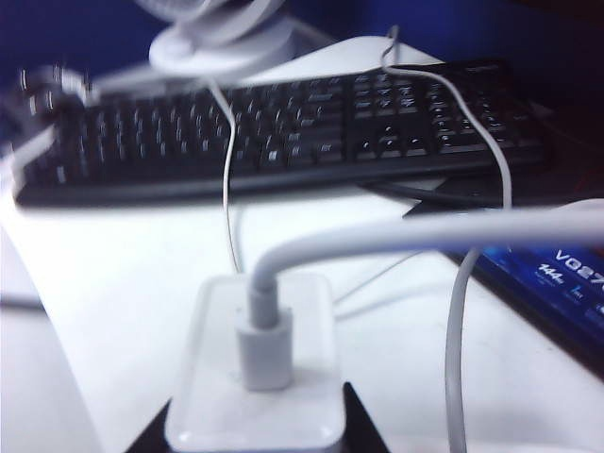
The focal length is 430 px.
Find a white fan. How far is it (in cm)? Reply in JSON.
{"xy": [229, 40], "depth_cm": 54.9}
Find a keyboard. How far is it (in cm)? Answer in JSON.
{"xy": [372, 126], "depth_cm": 35.4}
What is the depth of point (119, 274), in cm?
32.2
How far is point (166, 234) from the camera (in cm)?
34.4
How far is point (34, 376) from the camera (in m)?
0.301
